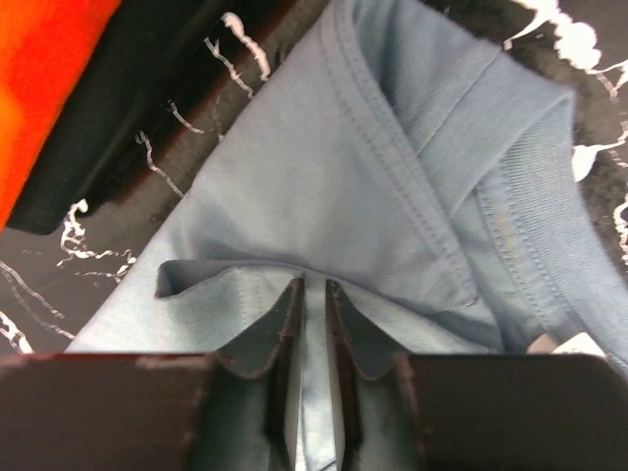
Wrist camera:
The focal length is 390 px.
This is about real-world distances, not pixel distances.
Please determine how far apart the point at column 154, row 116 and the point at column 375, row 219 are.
3.7 inches
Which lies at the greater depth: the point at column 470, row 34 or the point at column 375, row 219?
the point at column 375, row 219
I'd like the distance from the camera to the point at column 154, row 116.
5.9 inches
